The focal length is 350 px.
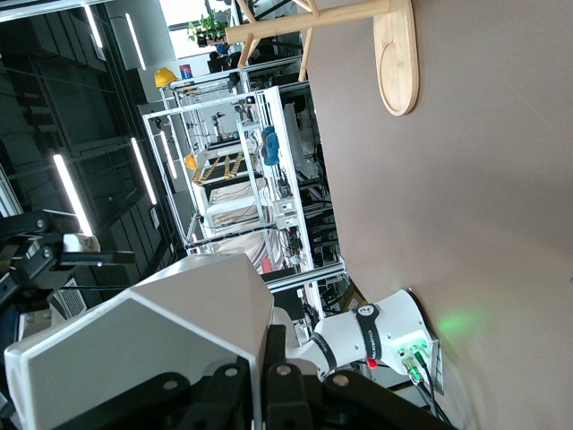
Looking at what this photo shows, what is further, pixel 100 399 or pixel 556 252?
pixel 556 252

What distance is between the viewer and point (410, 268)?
2.732 feet

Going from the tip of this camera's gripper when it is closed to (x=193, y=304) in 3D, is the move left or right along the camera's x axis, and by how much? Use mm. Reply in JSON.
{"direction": "left", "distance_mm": 30}

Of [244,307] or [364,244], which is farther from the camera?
[364,244]

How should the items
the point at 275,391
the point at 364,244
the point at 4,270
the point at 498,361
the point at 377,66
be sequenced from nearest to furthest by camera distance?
the point at 275,391 → the point at 4,270 → the point at 498,361 → the point at 377,66 → the point at 364,244

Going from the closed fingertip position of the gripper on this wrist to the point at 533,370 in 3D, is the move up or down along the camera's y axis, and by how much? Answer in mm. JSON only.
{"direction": "down", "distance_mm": 157}

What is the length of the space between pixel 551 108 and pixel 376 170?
54.2 centimetres

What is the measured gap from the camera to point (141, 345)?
0.546ft

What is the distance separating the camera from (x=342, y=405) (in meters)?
0.10

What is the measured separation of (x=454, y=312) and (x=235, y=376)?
0.66 meters

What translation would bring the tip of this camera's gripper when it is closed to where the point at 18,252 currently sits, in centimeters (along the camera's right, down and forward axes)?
(-27.2, -2.2, 19.5)

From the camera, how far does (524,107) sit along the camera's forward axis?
39.0 cm

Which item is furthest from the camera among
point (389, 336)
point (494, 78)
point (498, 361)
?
point (389, 336)

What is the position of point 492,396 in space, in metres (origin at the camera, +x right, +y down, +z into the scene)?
(0.359, 0.317, 0.603)

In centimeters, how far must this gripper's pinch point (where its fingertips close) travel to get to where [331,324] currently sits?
71.5

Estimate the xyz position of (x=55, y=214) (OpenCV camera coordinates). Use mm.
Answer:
(-245, -2, 360)

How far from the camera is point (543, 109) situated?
1.200ft

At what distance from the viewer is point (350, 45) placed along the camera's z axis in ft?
2.81

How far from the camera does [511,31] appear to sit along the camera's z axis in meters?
0.38

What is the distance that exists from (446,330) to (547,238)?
0.39 meters

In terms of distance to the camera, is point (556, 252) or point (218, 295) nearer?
point (218, 295)

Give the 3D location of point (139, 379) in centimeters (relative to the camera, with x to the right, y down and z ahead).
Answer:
(-7.3, 8.0, 16.8)

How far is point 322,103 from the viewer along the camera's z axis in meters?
1.26

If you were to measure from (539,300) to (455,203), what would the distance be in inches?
7.60

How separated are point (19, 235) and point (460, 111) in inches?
22.58

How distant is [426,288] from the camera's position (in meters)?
0.77

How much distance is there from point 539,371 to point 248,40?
0.66 meters
